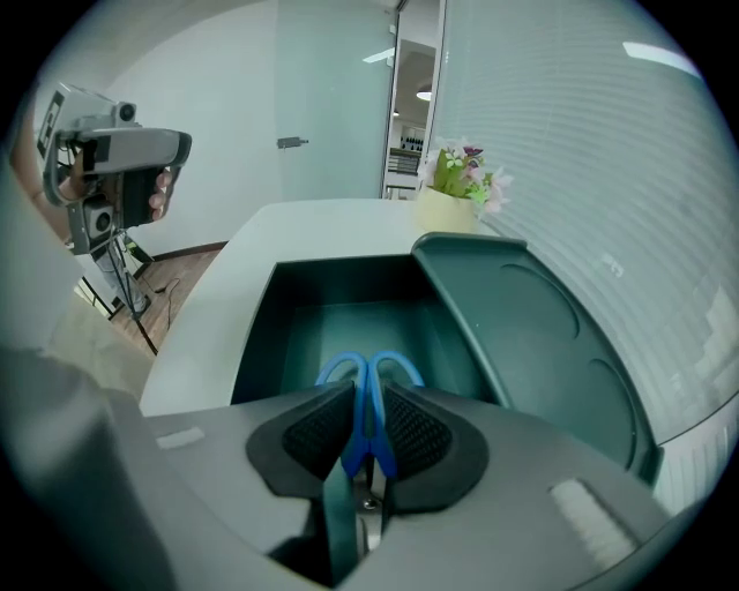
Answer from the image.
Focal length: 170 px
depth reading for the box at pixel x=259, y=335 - 101 mm
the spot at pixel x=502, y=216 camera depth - 385 mm
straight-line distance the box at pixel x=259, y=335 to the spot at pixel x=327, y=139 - 1694 mm
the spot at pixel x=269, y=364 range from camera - 111 mm
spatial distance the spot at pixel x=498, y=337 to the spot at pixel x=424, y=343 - 76 mm
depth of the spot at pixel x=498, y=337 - 88 mm
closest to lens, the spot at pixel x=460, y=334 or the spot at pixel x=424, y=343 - the spot at pixel x=460, y=334
